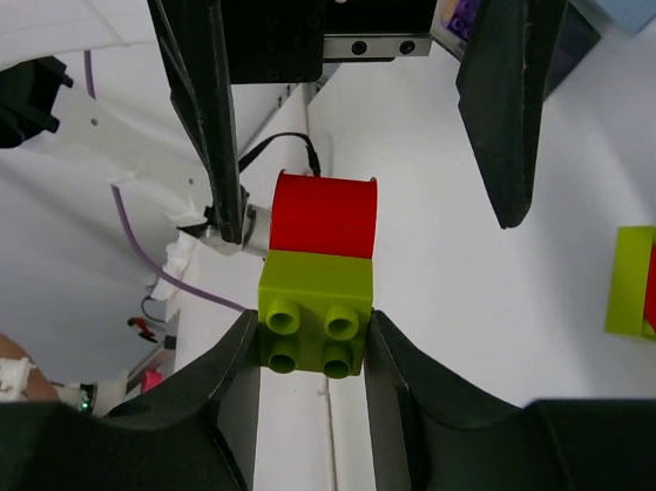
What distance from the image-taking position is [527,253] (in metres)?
0.352

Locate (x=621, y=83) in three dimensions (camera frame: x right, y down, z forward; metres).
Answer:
(0.208, -0.115, 0.328)

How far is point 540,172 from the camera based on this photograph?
0.363 m

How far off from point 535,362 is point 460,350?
0.067 metres

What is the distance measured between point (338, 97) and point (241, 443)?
63.7 centimetres

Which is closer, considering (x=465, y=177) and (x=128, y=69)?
(x=465, y=177)

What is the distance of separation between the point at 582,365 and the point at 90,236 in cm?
120.7

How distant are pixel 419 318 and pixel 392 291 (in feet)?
0.164

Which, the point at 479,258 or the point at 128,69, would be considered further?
the point at 128,69

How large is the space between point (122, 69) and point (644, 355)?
857 mm

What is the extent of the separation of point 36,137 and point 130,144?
0.085 meters

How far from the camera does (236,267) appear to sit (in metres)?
0.807

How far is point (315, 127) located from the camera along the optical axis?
2.345 feet

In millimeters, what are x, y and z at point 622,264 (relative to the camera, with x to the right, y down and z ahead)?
(169, 11, 264)

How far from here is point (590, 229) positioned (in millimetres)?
317

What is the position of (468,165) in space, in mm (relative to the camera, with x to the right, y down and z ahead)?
(130, -74, 428)

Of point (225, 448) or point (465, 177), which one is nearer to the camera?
point (225, 448)

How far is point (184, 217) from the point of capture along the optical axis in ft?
1.741

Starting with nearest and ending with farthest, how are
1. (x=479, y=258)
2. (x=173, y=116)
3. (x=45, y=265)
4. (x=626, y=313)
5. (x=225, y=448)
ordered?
(x=225, y=448)
(x=626, y=313)
(x=479, y=258)
(x=173, y=116)
(x=45, y=265)

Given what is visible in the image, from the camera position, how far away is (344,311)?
0.125 metres

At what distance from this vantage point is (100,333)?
1.590 meters

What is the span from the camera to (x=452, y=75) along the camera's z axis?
1.583 ft

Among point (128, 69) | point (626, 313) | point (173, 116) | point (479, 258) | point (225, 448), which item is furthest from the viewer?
point (173, 116)
